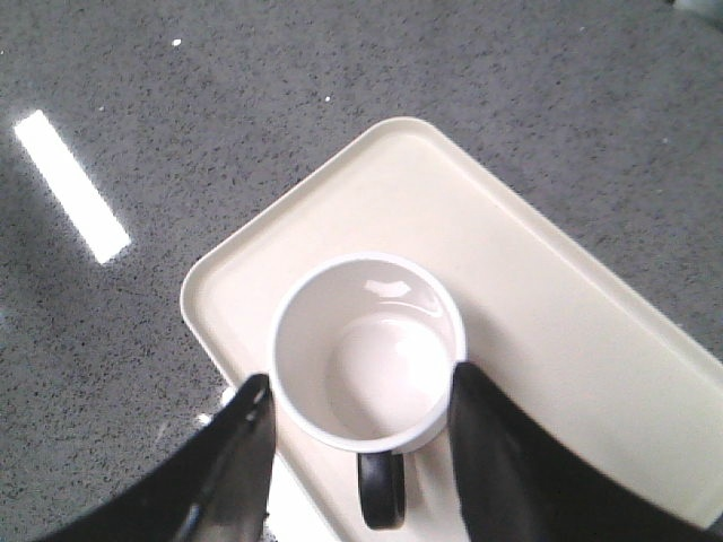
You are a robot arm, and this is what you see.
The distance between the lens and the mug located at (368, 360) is 13.7 inches.
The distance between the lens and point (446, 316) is 11.0 inches.
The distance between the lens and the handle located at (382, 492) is 9.9 inches.
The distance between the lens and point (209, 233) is 16.1 inches.
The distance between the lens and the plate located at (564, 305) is 13.5 inches.
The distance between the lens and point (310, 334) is 12.2 inches.
